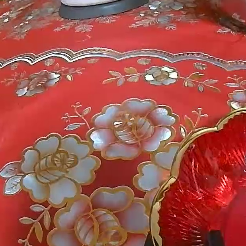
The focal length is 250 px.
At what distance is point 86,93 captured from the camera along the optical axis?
20.8cm

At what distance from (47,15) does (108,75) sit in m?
0.225

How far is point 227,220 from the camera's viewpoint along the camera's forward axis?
0.388 feet

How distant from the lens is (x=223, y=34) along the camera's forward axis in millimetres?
253

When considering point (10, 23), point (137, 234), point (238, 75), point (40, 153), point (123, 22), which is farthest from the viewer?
point (10, 23)

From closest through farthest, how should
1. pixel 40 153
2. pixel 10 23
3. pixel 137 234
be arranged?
pixel 137 234, pixel 40 153, pixel 10 23

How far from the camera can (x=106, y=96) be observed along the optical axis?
201 mm

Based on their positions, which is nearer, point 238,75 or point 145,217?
point 145,217

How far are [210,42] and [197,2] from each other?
0.127 m

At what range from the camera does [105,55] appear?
0.243 meters

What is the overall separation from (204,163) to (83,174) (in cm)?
7.7

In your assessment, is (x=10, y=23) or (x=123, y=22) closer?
(x=123, y=22)

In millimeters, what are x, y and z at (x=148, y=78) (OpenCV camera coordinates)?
(21, -38, 210)

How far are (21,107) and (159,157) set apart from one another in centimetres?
13.6

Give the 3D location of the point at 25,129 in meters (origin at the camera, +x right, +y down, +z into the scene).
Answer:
(-0.081, 0.002, 0.193)

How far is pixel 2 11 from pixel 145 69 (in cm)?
43.2

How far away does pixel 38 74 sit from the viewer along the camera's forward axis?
0.243m

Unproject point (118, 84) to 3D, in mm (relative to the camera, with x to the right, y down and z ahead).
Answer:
(-5, -33, 209)

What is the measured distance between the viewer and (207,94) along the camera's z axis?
0.619ft

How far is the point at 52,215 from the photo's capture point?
0.140 m

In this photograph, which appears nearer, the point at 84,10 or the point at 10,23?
the point at 84,10

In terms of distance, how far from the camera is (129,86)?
8.09 inches

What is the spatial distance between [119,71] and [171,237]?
15.8cm
